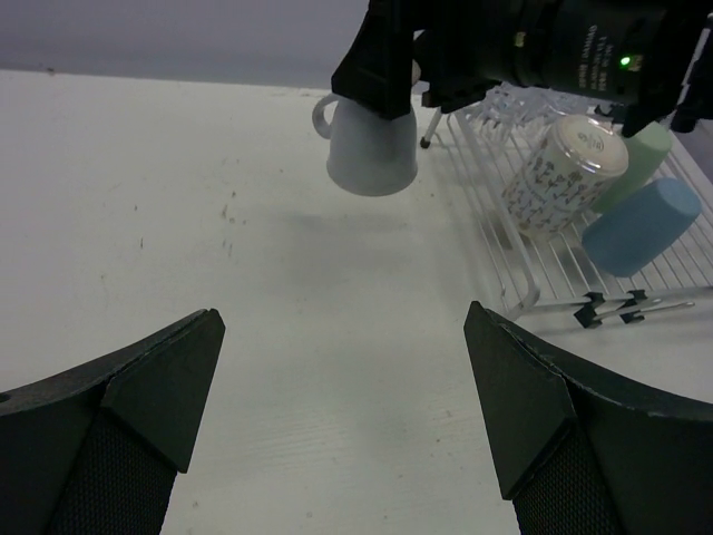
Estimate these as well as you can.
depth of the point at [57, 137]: 0.502m
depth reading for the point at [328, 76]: 0.675m
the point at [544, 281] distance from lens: 0.544m
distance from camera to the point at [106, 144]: 0.513m
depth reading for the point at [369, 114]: 0.333m
